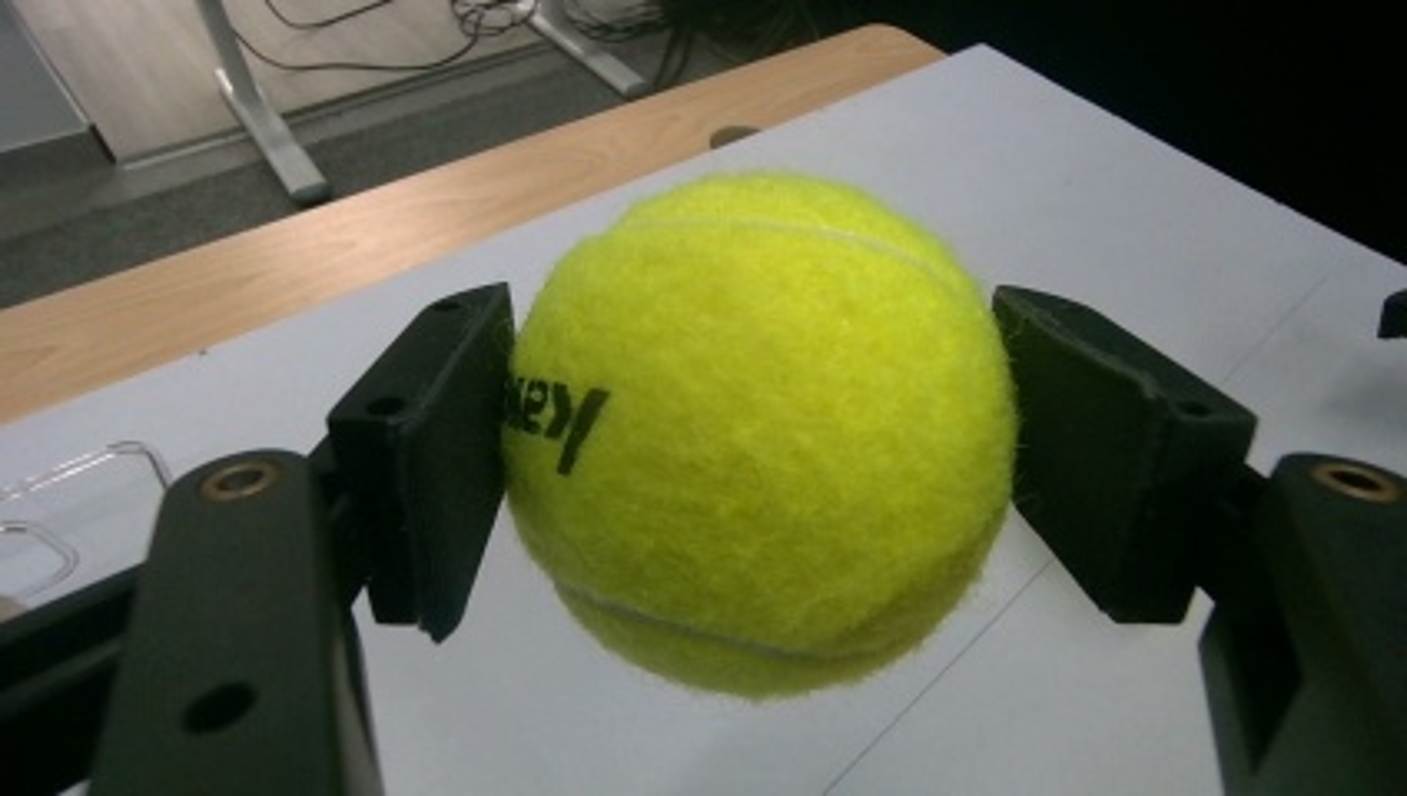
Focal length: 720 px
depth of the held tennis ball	0.08 meters
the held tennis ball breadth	0.07 meters
